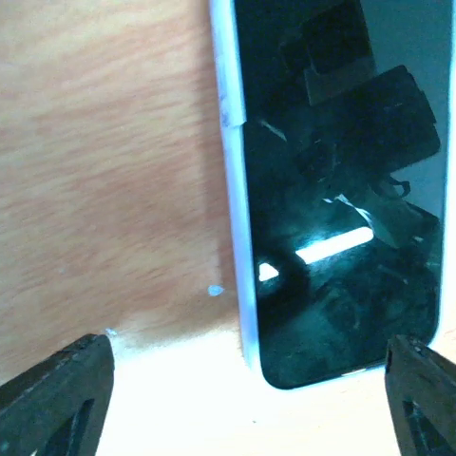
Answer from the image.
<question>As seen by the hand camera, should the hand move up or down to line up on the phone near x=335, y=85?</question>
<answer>Up</answer>
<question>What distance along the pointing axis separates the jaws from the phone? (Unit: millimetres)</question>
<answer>43 mm</answer>
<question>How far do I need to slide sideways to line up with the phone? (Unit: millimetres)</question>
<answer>Right by 24 mm</answer>
